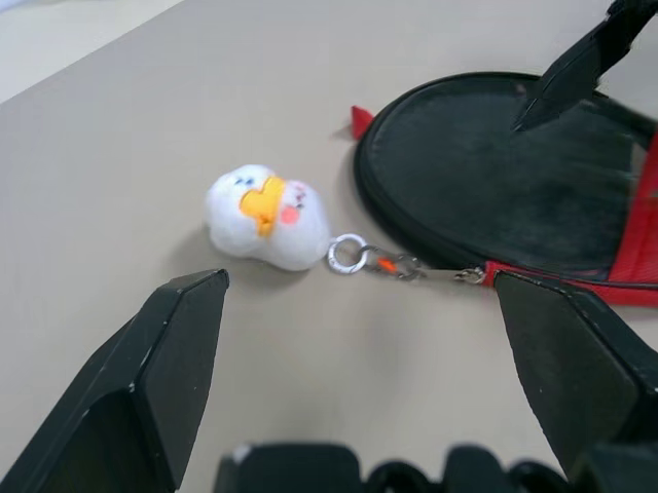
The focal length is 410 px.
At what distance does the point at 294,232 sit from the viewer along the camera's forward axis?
0.192 metres

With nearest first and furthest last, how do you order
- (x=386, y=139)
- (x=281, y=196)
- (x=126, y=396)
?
(x=126, y=396) < (x=281, y=196) < (x=386, y=139)

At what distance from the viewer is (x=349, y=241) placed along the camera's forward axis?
0.224 m

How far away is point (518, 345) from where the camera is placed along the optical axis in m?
0.092

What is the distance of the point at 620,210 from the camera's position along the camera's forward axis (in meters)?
0.217

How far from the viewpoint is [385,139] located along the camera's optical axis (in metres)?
0.259

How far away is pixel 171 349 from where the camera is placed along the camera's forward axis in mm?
67

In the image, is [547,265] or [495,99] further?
[495,99]

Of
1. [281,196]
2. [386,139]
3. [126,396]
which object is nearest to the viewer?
[126,396]

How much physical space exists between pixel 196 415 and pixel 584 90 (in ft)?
0.752

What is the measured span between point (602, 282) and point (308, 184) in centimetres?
16.8

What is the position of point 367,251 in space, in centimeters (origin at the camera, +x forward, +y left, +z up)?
(21.7, -2.1, -0.1)

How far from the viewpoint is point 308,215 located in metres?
0.197

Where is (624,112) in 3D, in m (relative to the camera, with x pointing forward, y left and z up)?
(0.260, -0.193, 0.090)

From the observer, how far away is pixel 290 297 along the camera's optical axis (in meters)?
0.208

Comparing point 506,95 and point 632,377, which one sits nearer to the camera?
point 632,377

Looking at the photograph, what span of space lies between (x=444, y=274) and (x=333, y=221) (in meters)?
0.070

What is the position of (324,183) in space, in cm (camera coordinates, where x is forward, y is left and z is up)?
(25.8, 0.3, 4.2)

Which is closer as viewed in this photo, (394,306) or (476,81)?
(394,306)

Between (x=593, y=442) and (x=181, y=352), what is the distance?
0.071 meters

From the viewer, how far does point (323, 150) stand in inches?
10.93
